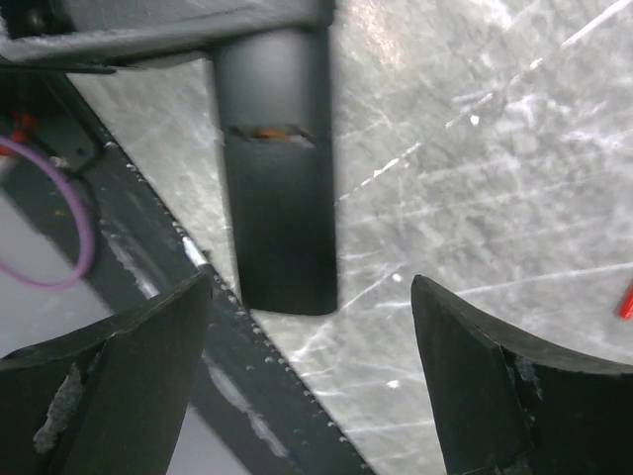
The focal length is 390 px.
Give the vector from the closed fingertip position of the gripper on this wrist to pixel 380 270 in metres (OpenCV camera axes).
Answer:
(0.055, 0.012, 0.191)

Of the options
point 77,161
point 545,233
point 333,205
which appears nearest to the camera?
point 333,205

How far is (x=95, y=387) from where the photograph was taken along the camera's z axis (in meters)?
0.075

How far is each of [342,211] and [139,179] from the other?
0.185m

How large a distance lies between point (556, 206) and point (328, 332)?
221 mm

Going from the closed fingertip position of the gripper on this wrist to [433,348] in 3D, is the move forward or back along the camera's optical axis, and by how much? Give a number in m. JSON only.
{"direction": "back", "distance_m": 0.032}

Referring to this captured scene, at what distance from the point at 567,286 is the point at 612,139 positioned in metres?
0.121

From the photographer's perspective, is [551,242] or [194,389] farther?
[194,389]

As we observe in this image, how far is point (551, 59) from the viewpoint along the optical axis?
28.2cm

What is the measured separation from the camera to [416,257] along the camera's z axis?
0.333 metres

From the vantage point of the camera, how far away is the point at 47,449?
0.066 m

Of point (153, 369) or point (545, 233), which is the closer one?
point (153, 369)

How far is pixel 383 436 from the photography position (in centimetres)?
38.3

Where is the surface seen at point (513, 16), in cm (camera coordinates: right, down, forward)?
(13.8, -15.8, 27.9)

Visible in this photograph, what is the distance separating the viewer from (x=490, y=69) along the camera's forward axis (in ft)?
0.950

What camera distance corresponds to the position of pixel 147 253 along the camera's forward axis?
0.364 m

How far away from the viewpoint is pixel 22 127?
1.110 ft

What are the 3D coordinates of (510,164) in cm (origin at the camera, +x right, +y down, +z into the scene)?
(14.7, -5.5, 30.5)

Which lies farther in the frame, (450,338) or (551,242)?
(551,242)

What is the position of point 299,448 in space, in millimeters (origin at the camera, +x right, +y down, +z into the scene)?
(-25, 220, 398)

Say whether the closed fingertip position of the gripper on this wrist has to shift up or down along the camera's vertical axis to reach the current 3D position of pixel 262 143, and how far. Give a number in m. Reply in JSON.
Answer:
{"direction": "up", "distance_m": 0.046}

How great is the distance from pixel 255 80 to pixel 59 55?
0.168 feet

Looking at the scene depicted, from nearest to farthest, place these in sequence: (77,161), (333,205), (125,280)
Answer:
(333,205) < (77,161) < (125,280)

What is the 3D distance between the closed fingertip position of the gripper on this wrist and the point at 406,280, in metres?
0.207

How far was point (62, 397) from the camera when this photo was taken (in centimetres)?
6.6

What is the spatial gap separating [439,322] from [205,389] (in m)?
0.347
